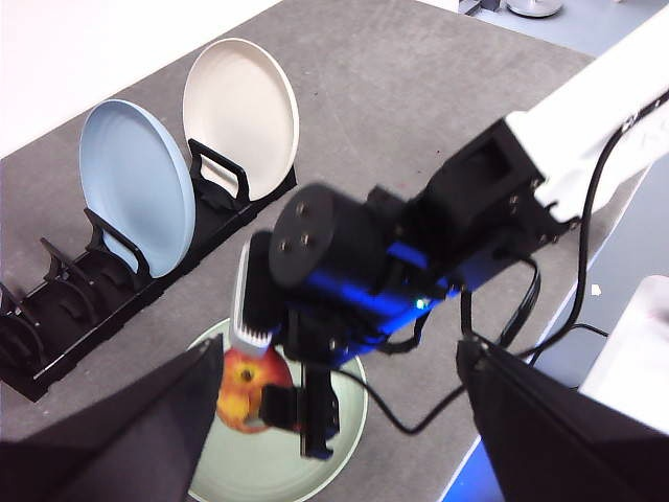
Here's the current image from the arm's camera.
Q: what depth is the apple at (243, 389) at
Round it.
A: Approximately 31cm.
Q: What two moves in the plane at right angles to the fingers would put the TCP in line with the apple at (243, 389)? Round it.
A: Left by 6cm / down by 12cm.
Q: Left or right: where is the green plate at (261, 466) relative to the jaws?
A: Left.
Q: From the fingertips, how far forward (along the gripper axis) is the green plate at (261, 466)? Round it.
A: Approximately 23cm.
